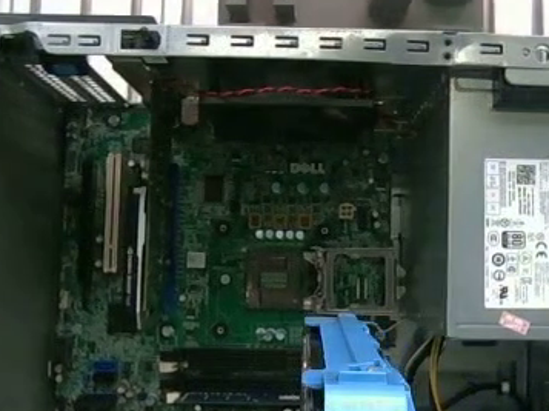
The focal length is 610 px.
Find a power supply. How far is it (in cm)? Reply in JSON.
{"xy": [528, 227], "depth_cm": 31.6}
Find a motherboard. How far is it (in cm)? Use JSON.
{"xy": [265, 239], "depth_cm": 45.2}
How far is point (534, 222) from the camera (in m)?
0.316
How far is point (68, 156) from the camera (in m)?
0.452
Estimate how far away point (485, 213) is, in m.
0.316
